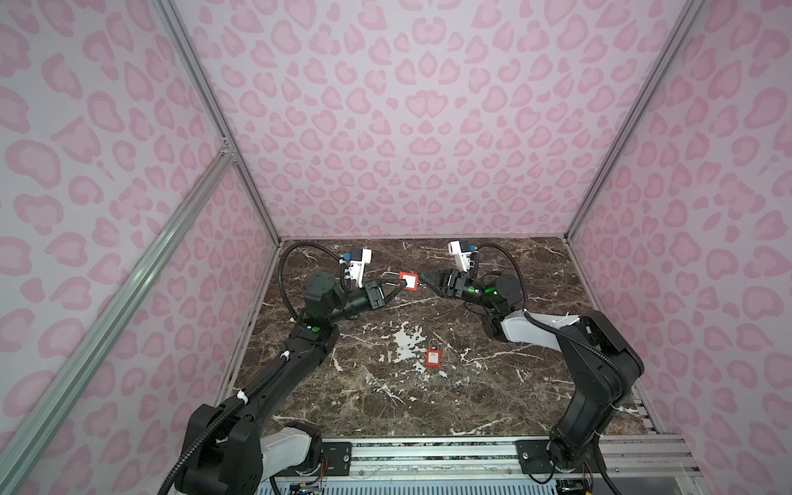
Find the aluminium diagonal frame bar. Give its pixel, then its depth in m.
(99, 326), 0.546 m
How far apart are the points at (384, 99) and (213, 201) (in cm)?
57.6
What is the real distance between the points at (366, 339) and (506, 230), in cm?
71.6
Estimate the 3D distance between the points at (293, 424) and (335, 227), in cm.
75.2
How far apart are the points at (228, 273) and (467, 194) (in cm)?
84.5
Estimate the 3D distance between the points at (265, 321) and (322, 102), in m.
0.692
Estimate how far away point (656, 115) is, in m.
0.839
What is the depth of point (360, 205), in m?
1.157
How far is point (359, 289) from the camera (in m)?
0.683
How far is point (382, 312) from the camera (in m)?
1.017
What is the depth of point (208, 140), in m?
0.879
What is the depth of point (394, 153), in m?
1.002
